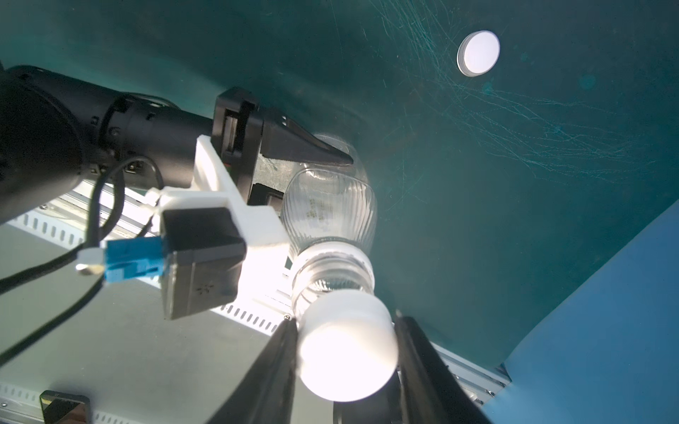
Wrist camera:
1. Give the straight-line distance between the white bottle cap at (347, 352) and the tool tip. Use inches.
Looks like 0.4 inches.
